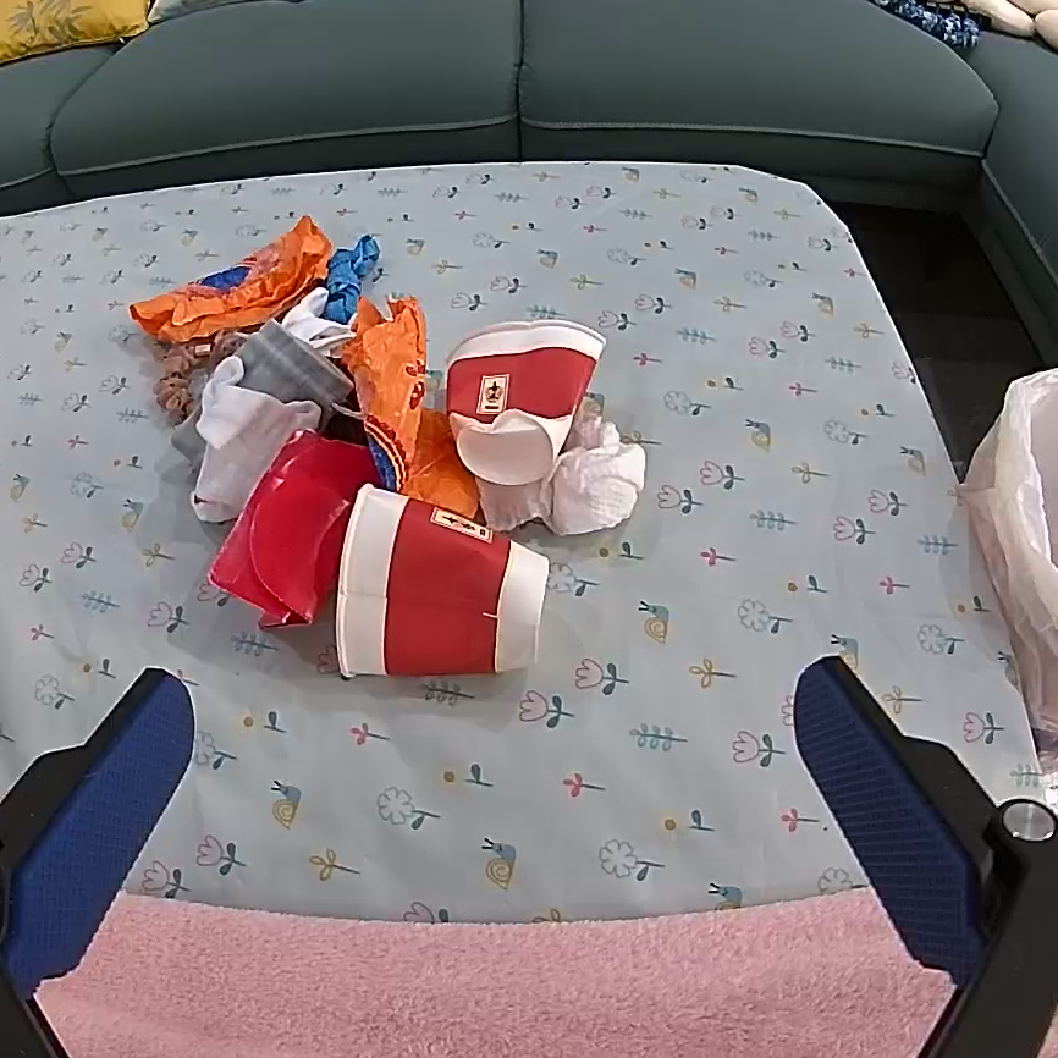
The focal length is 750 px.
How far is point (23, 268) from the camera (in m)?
0.566
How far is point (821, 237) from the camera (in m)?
0.520
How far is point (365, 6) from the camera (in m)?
0.972
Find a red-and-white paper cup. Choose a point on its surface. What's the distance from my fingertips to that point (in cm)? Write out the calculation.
Where the fingertips would meet: at (486, 644), depth ≈ 13.1 cm
Red-and-white paper cup: at (434, 595), depth ≈ 31.2 cm
Ahead = object depth − fingertip depth = 31.2 − 13.1 = 18.1 cm
Right of the fingertips ≈ -2.2 cm
Down from the fingertips ≈ 2.7 cm
Distance = √(ahead² + right² + down²) = √(18.1² + (-2.2)² + 2.7²) = 18.4 cm
